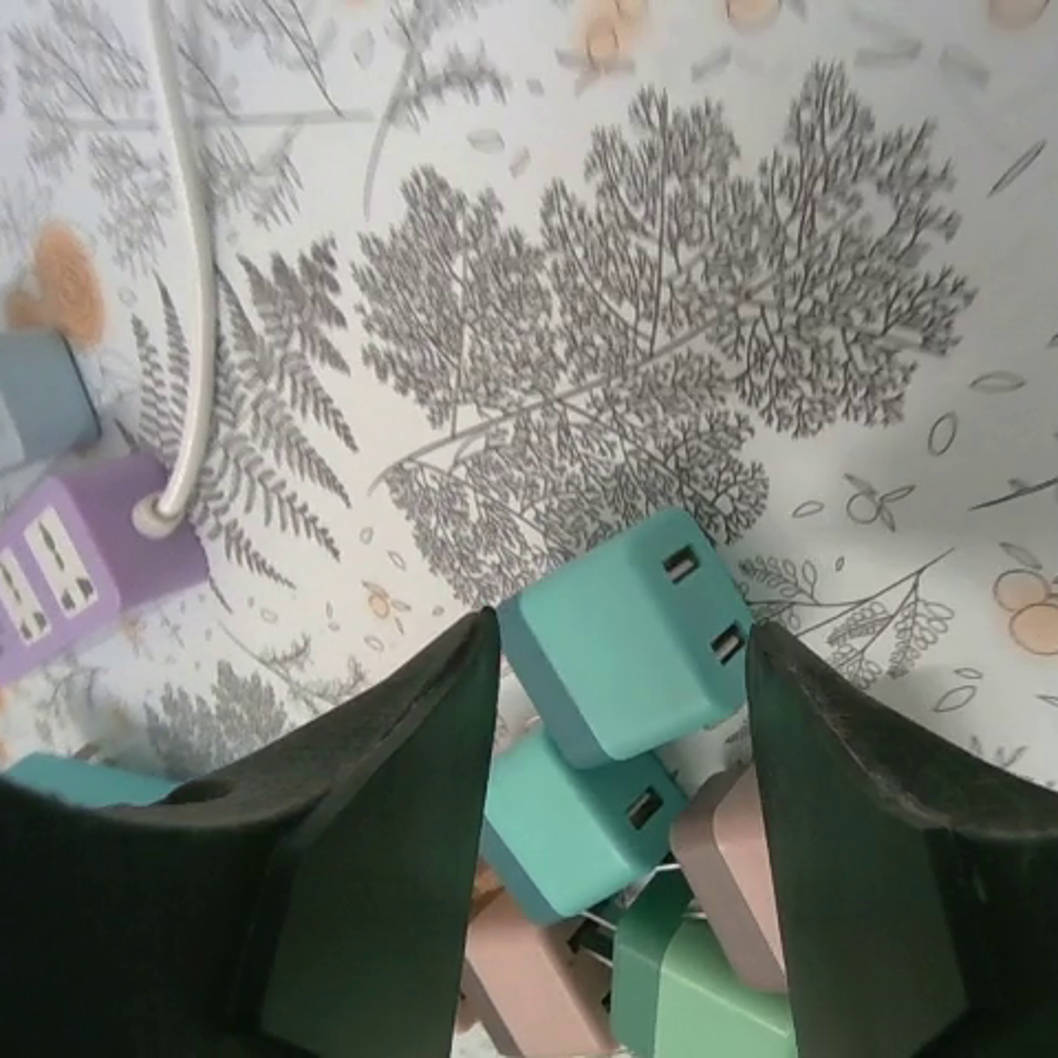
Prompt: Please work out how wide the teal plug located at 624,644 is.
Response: Looks like 1.9 inches.

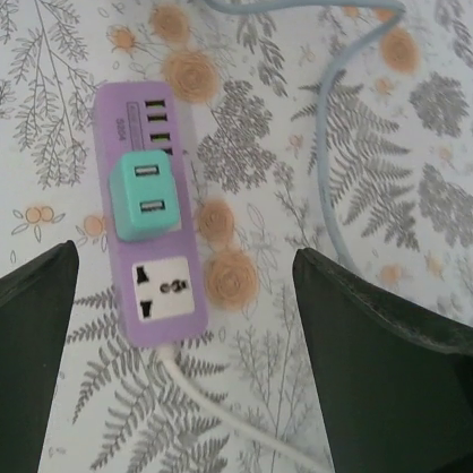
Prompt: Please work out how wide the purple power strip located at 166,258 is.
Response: Looks like 2.0 inches.

